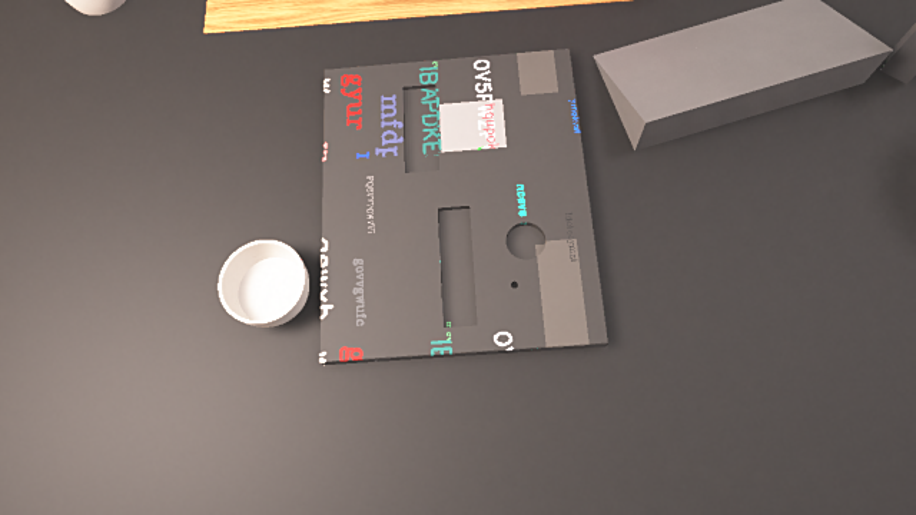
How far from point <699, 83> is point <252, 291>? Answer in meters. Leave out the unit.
0.306
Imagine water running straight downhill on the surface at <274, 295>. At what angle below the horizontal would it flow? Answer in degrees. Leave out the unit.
0
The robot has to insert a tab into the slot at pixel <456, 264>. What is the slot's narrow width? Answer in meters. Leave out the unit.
0.020
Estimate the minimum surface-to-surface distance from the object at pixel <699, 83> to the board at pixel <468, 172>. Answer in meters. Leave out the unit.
0.017
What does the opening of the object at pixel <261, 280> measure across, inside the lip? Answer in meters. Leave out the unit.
0.048
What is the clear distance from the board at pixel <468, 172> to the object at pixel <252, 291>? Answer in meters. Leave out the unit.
0.007
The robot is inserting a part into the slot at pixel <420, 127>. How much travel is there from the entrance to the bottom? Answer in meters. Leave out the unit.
0.004
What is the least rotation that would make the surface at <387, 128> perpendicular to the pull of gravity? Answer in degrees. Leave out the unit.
0
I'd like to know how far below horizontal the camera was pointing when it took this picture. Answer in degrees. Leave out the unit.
70
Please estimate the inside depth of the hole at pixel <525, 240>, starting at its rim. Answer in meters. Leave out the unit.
0.005
